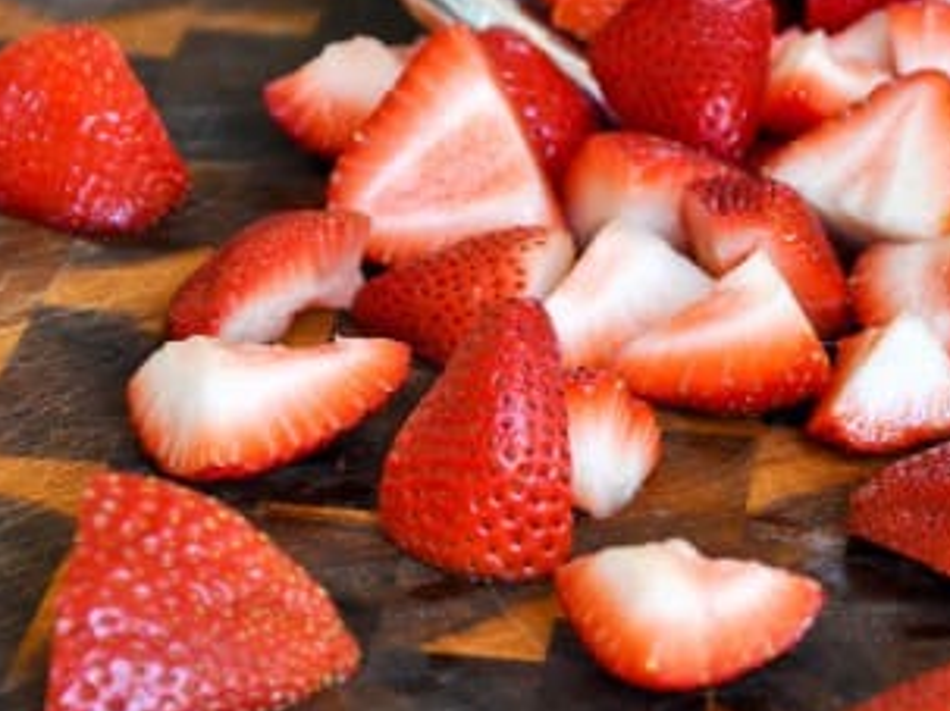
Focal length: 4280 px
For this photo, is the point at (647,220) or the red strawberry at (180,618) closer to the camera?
red strawberry at (180,618)
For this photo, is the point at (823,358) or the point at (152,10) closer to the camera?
point at (823,358)
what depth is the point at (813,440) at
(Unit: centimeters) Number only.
50
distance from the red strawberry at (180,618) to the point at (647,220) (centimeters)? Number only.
10
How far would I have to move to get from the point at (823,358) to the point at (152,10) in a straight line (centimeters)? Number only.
14
